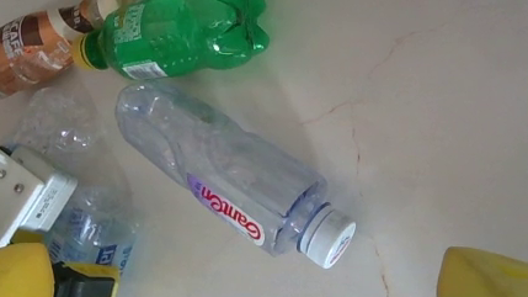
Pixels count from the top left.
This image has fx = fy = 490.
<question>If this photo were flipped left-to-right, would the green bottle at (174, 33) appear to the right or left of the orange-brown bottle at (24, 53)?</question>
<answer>Left</answer>
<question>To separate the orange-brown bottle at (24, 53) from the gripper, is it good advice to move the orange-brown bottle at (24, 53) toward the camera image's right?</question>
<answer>No</answer>
